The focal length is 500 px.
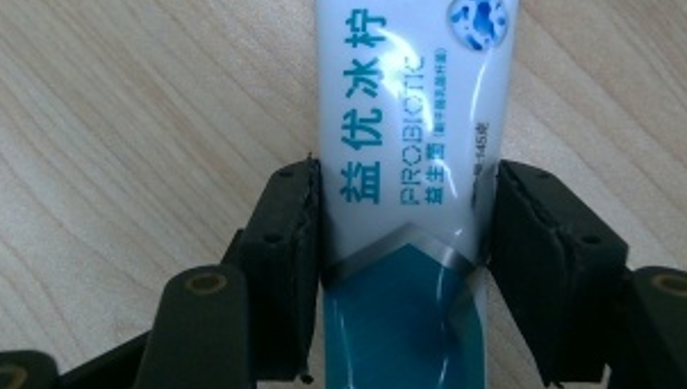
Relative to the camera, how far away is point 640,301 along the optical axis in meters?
0.06

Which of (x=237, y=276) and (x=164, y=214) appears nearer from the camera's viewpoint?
(x=237, y=276)

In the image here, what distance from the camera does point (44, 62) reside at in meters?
0.11

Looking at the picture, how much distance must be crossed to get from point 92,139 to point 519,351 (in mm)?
109

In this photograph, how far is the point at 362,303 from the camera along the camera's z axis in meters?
0.08

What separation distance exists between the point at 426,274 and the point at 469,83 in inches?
1.28

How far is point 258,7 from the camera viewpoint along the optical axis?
0.11m

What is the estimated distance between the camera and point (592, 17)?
10.6cm

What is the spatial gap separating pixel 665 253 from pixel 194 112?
11.3 centimetres

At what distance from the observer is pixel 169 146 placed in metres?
0.11

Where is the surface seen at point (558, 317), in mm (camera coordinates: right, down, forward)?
(31, 18, 70)

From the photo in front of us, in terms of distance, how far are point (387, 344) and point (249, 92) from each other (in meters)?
0.06

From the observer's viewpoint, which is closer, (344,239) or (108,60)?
(344,239)

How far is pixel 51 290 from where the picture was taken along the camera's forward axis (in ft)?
0.38

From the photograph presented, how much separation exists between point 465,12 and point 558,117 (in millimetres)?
45

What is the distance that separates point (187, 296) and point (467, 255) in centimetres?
4.5

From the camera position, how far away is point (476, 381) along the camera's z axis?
85mm

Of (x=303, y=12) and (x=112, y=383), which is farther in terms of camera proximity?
(x=303, y=12)

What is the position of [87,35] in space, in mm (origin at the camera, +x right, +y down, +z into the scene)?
(-57, -36, 111)

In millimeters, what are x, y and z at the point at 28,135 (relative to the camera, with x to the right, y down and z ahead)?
(-71, -13, 113)

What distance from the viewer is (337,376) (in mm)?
85
